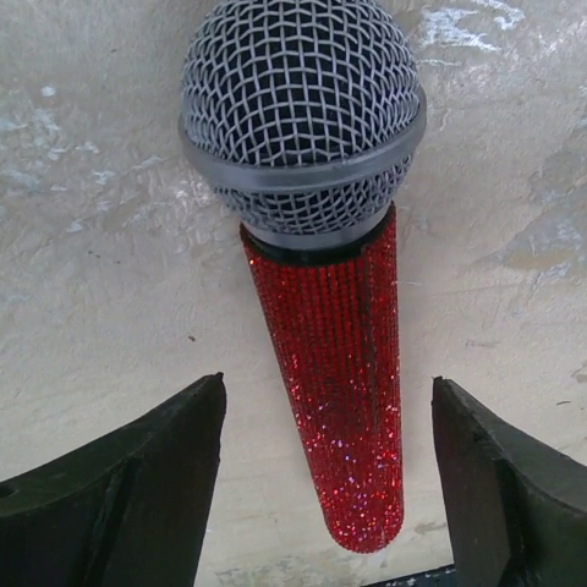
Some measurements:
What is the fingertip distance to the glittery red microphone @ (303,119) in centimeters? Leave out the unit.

8.0

